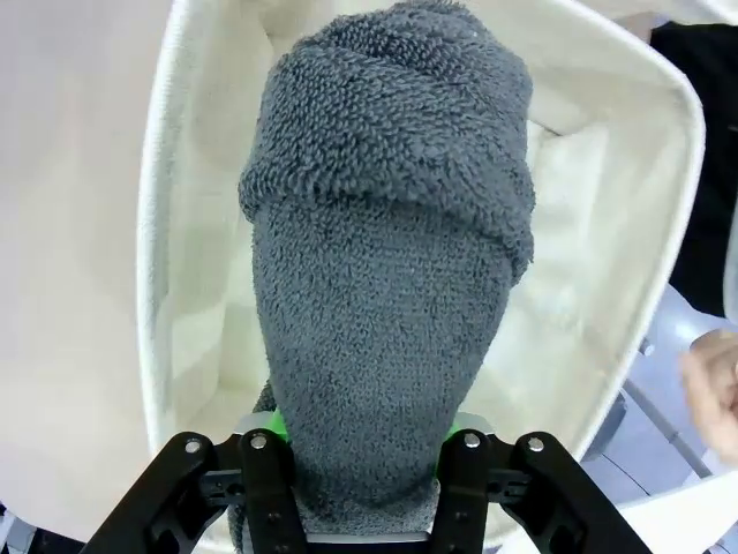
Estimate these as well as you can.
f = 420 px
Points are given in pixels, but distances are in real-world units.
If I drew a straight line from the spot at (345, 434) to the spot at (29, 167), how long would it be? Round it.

Roughly 27 centimeters.

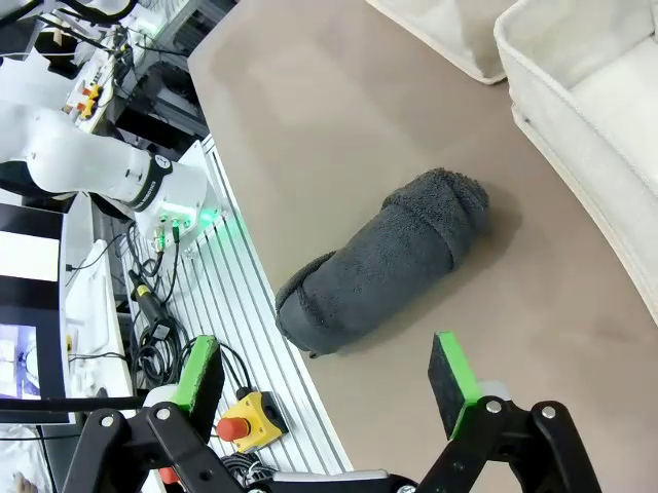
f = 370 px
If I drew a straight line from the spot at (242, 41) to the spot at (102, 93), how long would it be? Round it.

Roughly 120 centimeters.

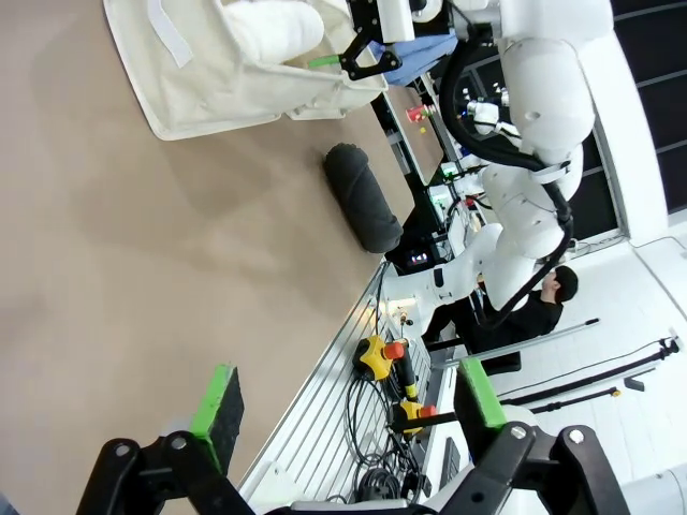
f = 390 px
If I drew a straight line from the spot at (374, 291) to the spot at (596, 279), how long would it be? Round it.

Roughly 347 centimeters.

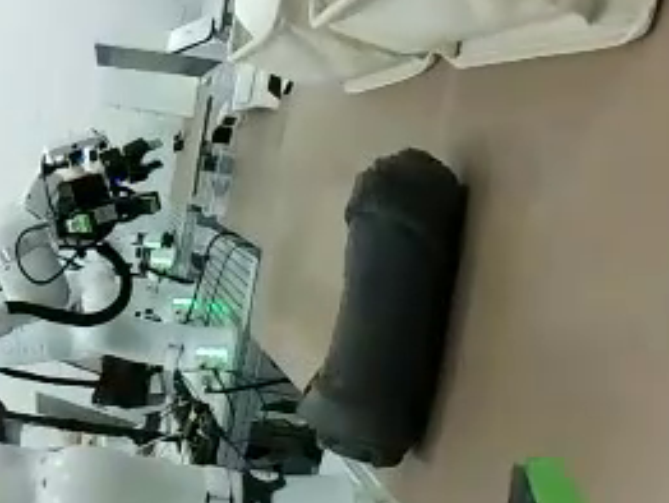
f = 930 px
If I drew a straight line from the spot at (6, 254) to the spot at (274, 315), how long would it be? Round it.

Roughly 40 centimeters.

